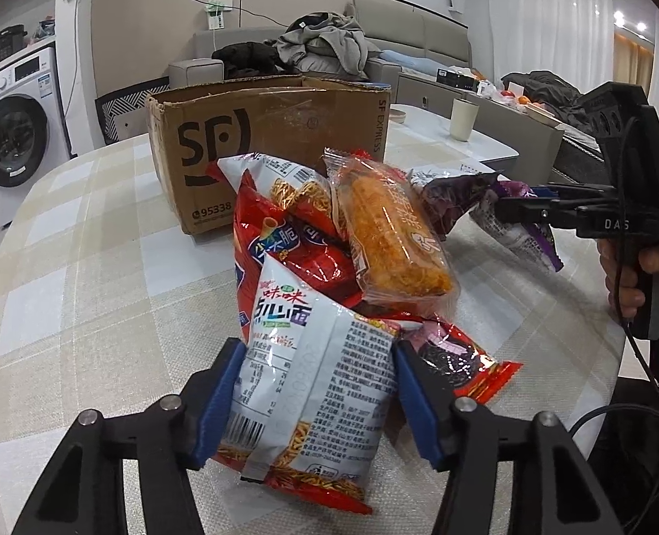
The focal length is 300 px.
* **open cardboard box (x, y):** (269, 133)
* **checked counter pixel:** (85, 279)
* **the spot at pixel (426, 158) to the white noodle-snack bag located at (308, 390) straight line:** 46.8 cm
* **depth to the spot at pixel (524, 222):** 21.0 cm
* **farther of the spot at pixel (542, 145) and the spot at pixel (163, 455):** The spot at pixel (542, 145)
* **the red cookie pack located at (464, 361) depth:** 15.0 cm
